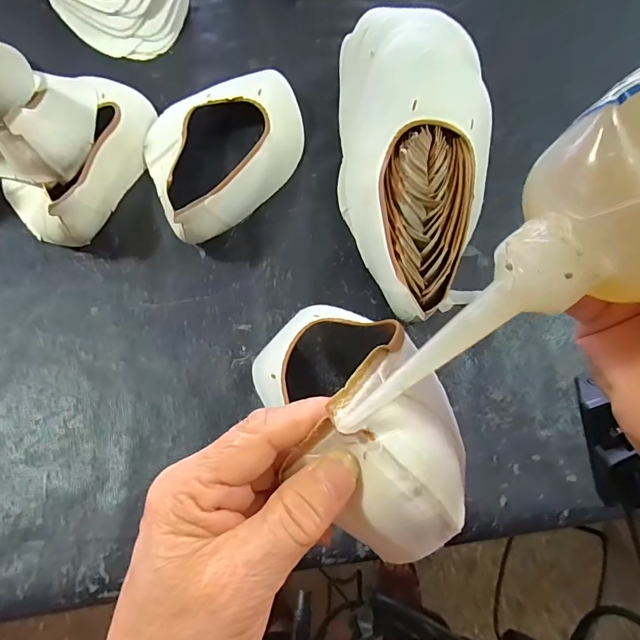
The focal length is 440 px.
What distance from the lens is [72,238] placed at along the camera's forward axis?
39.3 centimetres

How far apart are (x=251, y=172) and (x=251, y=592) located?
1.176 ft

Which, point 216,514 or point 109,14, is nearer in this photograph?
point 216,514

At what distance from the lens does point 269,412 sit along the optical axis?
5.93 inches

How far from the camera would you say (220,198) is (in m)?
0.385

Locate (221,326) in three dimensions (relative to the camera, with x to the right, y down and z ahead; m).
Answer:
(-0.090, 0.006, 0.399)

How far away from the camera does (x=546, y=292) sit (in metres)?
0.133

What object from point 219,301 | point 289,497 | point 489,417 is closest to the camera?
point 289,497

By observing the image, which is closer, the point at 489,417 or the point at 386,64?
the point at 489,417

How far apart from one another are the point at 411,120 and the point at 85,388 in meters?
0.367

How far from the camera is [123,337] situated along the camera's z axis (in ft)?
1.291

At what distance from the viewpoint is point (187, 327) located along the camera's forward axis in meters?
0.398

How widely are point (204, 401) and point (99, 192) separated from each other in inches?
8.77

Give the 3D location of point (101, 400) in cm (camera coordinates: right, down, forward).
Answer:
(-18.6, 6.9, 37.2)

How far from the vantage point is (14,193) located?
448 millimetres

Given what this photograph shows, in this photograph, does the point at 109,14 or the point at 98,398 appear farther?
the point at 109,14

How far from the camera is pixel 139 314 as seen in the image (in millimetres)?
402

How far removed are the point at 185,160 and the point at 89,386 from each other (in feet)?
0.827

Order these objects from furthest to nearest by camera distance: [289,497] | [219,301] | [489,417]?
[219,301] > [489,417] > [289,497]

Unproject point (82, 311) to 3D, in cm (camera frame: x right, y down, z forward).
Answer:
(-21.9, -0.8, 40.2)

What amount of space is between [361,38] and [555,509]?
0.469m

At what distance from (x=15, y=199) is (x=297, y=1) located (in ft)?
1.404

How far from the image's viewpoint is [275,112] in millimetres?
451
